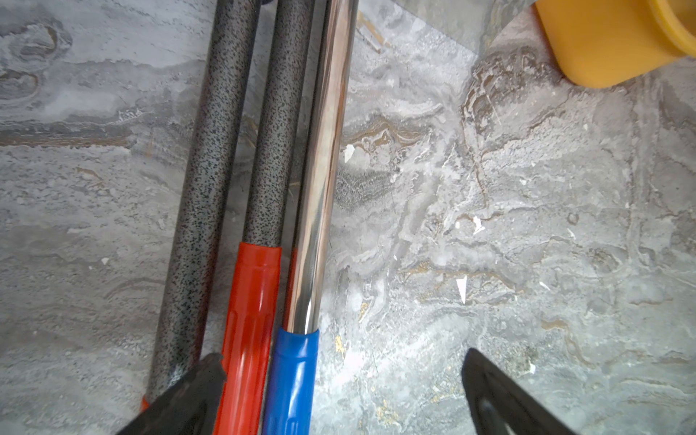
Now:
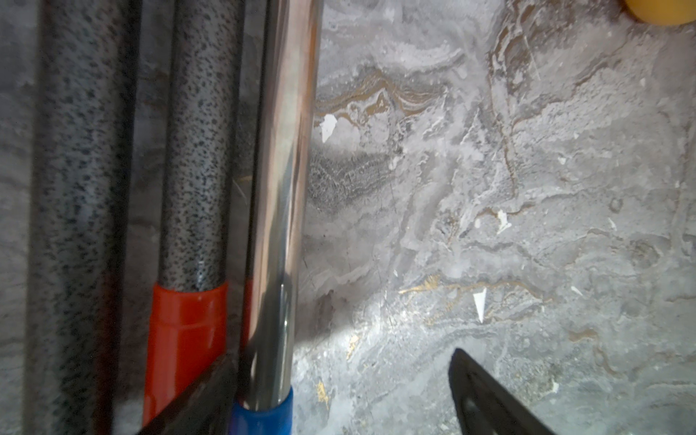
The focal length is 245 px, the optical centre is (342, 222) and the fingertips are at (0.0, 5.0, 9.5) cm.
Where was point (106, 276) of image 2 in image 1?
[216, 233]
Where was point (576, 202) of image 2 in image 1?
[538, 214]
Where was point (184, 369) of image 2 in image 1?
[254, 295]
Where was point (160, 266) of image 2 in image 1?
[245, 230]
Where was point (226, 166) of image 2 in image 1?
[288, 172]
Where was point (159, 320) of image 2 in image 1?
[242, 262]
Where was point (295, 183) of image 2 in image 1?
[328, 185]
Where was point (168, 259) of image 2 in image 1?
[252, 224]
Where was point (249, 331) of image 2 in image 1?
[294, 280]
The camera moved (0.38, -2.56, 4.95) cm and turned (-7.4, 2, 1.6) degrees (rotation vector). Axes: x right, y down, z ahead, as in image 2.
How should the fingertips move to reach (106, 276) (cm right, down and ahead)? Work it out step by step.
Same point in image 1: (216, 233)
Lens distortion: small
Without the rotation = (216, 233) rotated by (7.4, -2, -1.6) degrees = (205, 205)
Parallax in x = 205 - 106 = 99 px
Pixels from centre = 205 - 342 = -137 px
Depth = (focal length * move right - pixels from centre * move ahead) / parallax = (245 * 0.38 - (-137) * 4.95) / 99 = (93.1 - (-678.15)) / 99 = 771.25 / 99 = 7.8 cm
Right of the camera = (x - centre x) * depth / focal length = (106 - 342) * 7.8 / 245 = -7.5 cm
Down from the camera = (y - centre y) * depth / focal length = (276 - 222) * 7.8 / 245 = 1.7 cm
Offset = (right, down, depth) - fingertips = (-7.5, 1.7, 7.8) - (0.0, 5.0, 9.5) = (-7.5, -3.3, -1.7) cm
Between the fingers? no
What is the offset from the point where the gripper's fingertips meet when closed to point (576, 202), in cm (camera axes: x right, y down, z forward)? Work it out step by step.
Same point in image 1: (538, 214)
Lens distortion: small
Without the rotation = (538, 214) rotated by (7.4, -2, -1.6) degrees = (526, 177)
Parallax in x = 526 - 576 = -50 px
Pixels from centre = 526 - 342 = 184 px
Depth = (focal length * move right - pixels from centre * move ahead) / parallax = (245 * 0.38 - 184 * 4.95) / (-50) = (93.1 - 910.8) / (-50) = -817.7 / (-50) = 16.4 cm
Right of the camera = (x - centre x) * depth / focal length = (576 - 342) * 16.4 / 245 = 15.7 cm
Down from the camera = (y - centre y) * depth / focal length = (202 - 222) * 16.4 / 245 = -1.3 cm
Offset = (right, down, depth) - fingertips = (15.7, -1.3, 16.4) - (0.0, 5.0, 9.5) = (15.7, -6.3, 6.9) cm
Between the fingers? no
